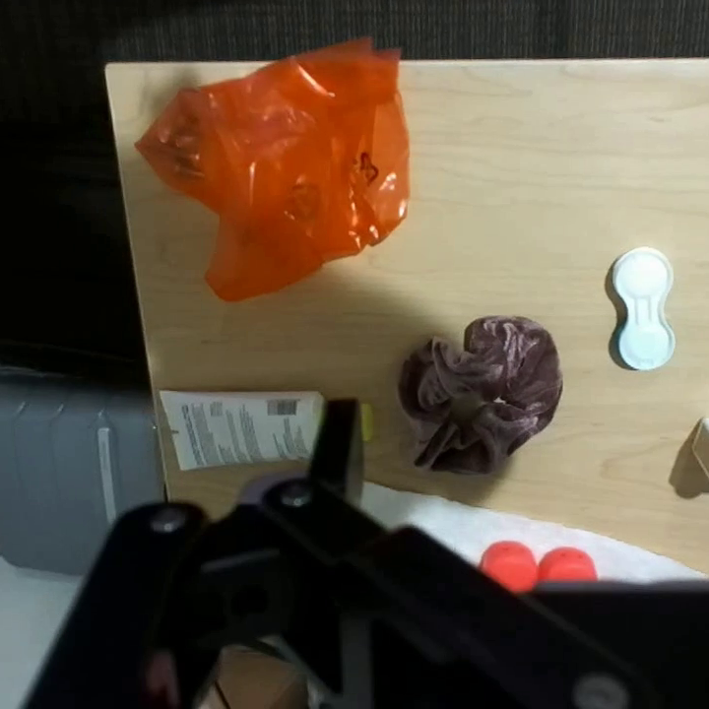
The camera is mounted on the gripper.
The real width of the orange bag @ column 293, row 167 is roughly 0.12 m.
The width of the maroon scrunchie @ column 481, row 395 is 0.09 m.
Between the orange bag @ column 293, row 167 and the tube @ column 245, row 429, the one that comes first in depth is the orange bag.
